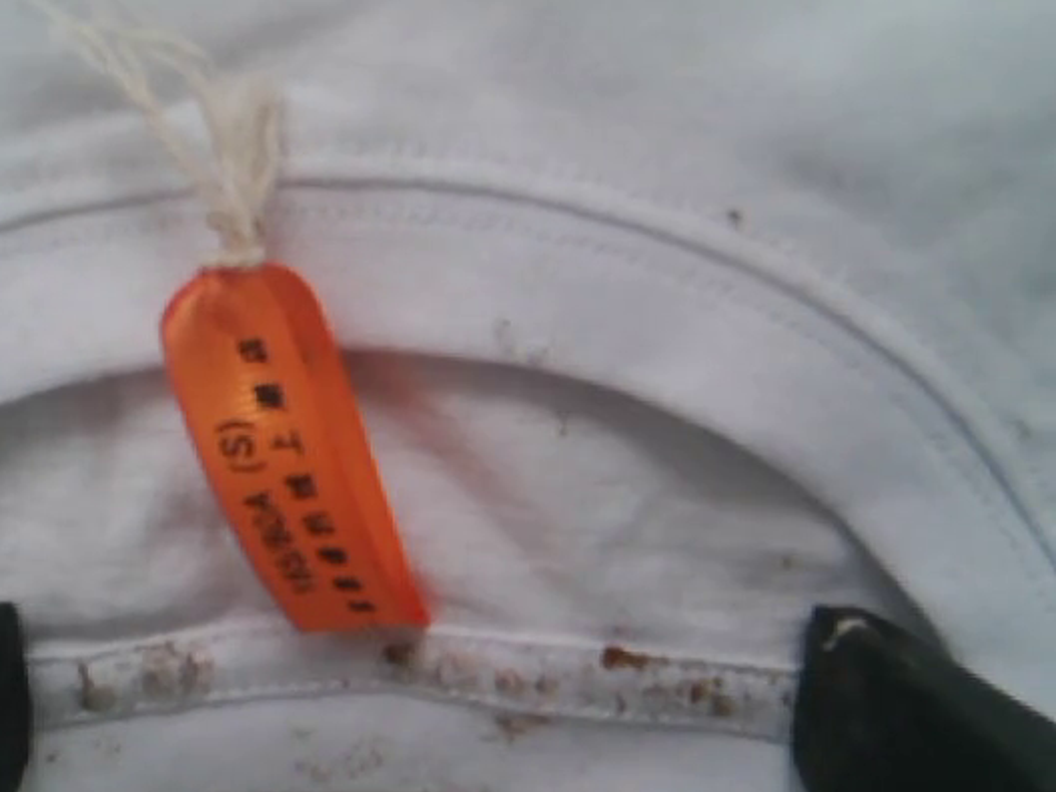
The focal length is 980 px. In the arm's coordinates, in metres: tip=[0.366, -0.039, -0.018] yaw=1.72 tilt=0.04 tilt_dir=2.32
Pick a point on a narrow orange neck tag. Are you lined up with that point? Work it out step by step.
Narrow orange neck tag: pixel (251, 353)
Spot straight below the gripper: (424, 677)
Offset right in the picture ≈ -0.017 m
Offset up in the picture ≈ 0.046 m
Picture right, in the arm's axes = (cos(yaw), sin(yaw)) = (cos(1.72), sin(1.72)) = (-0.149, 0.989)
Picture up, in the arm's axes = (-sin(yaw), cos(yaw)) = (-0.989, -0.149)
Move = offset right × picture right + offset up × picture up = -0.017 × (-0.149, 0.989) + 0.046 × (-0.989, -0.149) = (-0.043, -0.024) m
New position = tip + move = (0.366, -0.039) + (-0.043, -0.024) = (0.323, -0.063) m
Distance to move = √((-0.043)² + (-0.024)²) = 0.049 m
Lined up (within 0.02 m)? 0.049 ≥ 0.02, so no
